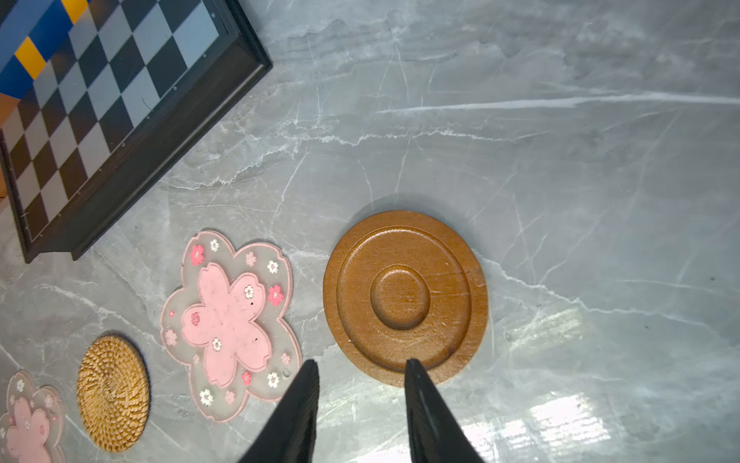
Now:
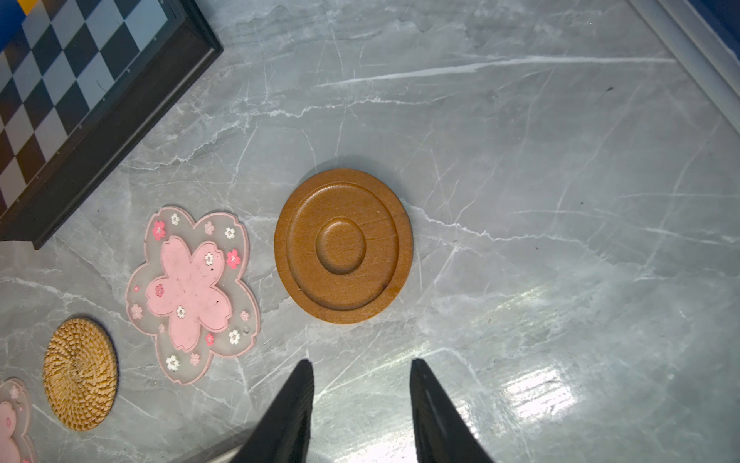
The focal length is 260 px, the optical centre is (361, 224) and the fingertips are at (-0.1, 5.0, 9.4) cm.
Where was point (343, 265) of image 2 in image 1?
[400, 318]
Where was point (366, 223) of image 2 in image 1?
[432, 275]
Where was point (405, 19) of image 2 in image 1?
[487, 41]
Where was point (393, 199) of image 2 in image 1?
[466, 252]
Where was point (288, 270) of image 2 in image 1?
[338, 318]
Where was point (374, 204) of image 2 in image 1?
[442, 254]
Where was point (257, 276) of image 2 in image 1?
[300, 316]
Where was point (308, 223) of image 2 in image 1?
[363, 267]
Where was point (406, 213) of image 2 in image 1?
[480, 269]
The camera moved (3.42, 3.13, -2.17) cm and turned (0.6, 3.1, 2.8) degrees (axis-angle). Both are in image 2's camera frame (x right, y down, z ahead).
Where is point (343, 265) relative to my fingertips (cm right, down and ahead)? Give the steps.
Same point in image 1: (400, 318)
Lens distortion: small
Without the rotation = (400, 318) rotated by (-0.6, -3.1, -2.8) degrees = (390, 319)
Shift in y = 319 - 265 = 54 px
Pixels from centre = 319 - 224 = 95 px
Depth = (focal length * move down - pixels from centre * move ahead) / shift = (260 * 3.13 - 95 * (-2.17)) / 54 = (813.8 - (-206.15)) / 54 = 1019.95 / 54 = 18.9 cm
Right of the camera: about -1.3 cm
Down from the camera: about 2.8 cm
Offset = (right, down, depth) - fingertips = (-1.3, 2.8, 18.9) - (-0.1, 5.0, 9.4) = (-1.2, -2.2, 9.5) cm
Between the fingers? no
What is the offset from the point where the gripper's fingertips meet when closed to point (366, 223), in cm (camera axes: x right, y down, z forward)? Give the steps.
Same point in image 1: (432, 275)
Lens distortion: small
Without the rotation = (432, 275) rotated by (-0.6, -3.1, -2.8) degrees = (420, 274)
Shift in x = 420 - 366 = 54 px
Pixels from centre = 420 - 361 = 59 px
Depth = (focal length * move right - pixels from centre * move ahead) / shift = (260 * 3.42 - 59 * (-2.17)) / 54 = (889.2 - (-128.03)) / 54 = 1017.23 / 54 = 18.8 cm
Right of the camera = (x - centre x) * depth / focal length = (366 - 361) * 18.8 / 260 = 0.4 cm
Down from the camera = (y - centre y) * depth / focal length = (223 - 224) * 18.8 / 260 = -0.1 cm
Offset = (right, down, depth) - fingertips = (0.4, -0.1, 18.8) - (-0.1, 5.0, 9.4) = (0.5, -5.1, 9.4) cm
Between the fingers? no
